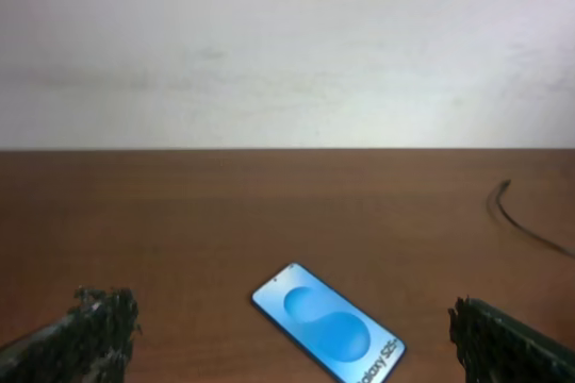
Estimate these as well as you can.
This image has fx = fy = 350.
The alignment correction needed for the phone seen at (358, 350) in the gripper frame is 2 inches right and 9 inches down.
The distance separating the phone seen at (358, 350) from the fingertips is 11 inches.
